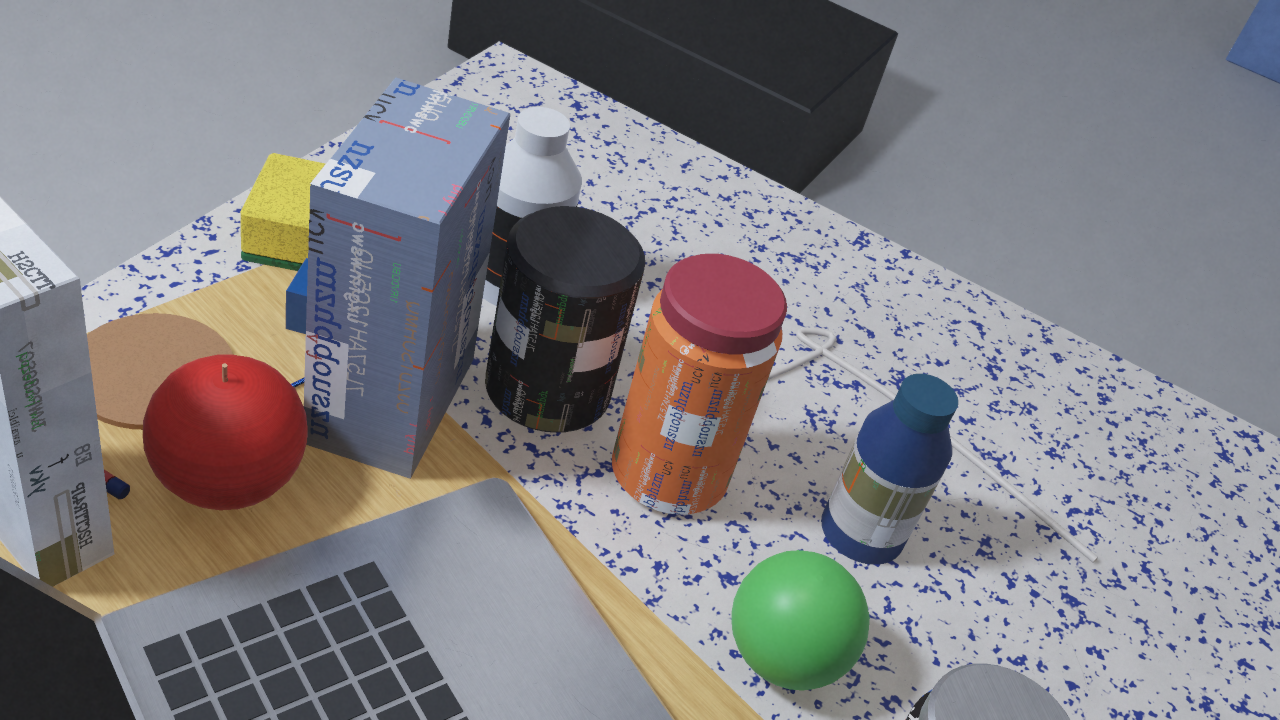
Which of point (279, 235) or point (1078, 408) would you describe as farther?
point (1078, 408)

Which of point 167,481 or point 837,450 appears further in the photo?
point 837,450

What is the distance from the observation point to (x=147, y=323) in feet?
2.39

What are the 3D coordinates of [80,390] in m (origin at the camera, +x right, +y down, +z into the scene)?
(-0.232, 0.013, 0.540)

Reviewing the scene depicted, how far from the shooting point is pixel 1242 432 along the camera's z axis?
0.86 metres

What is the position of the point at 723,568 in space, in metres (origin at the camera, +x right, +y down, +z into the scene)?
(0.044, 0.111, 0.690)

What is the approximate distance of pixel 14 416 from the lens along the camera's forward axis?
522 mm

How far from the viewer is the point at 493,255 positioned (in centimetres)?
78.1

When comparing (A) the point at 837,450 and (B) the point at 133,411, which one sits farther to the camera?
(A) the point at 837,450

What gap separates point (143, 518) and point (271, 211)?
0.21 meters

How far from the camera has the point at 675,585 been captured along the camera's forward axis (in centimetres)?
67.5

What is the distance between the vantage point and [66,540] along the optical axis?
590 mm

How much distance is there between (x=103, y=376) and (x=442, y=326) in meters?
0.20

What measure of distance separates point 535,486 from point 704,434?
0.10 metres

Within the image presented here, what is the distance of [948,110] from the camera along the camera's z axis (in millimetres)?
2434

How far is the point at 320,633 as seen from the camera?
598 mm

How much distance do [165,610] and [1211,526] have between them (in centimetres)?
59.5
